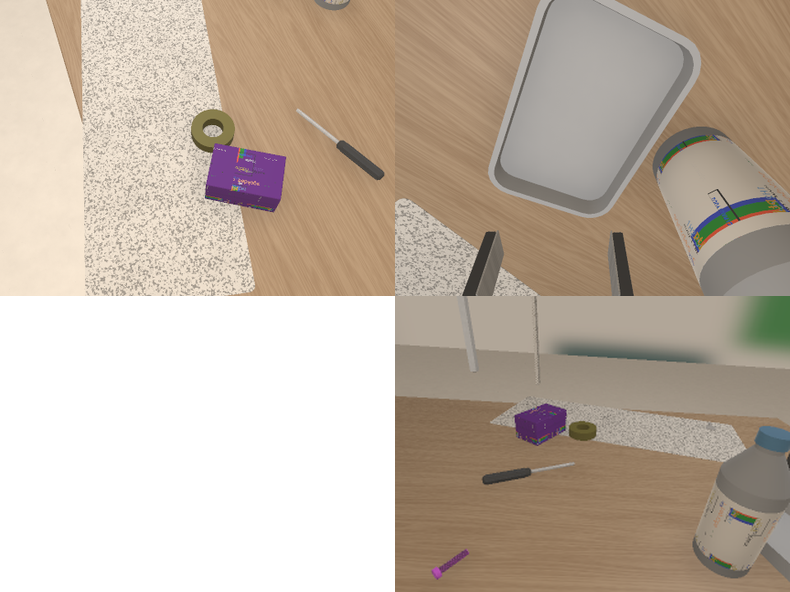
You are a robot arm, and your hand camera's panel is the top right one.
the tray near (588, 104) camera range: 19.4 cm
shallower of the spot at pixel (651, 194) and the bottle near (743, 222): the bottle near (743, 222)
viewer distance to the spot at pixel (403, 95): 18.7 cm
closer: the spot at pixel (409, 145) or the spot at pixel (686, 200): the spot at pixel (686, 200)
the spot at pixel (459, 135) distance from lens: 20.6 cm
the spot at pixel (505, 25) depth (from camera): 16.7 cm
